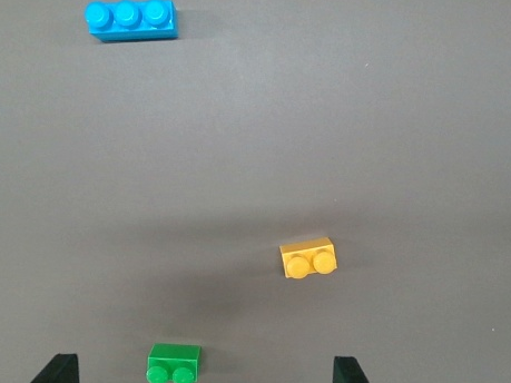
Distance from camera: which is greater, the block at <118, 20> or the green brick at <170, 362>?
green brick
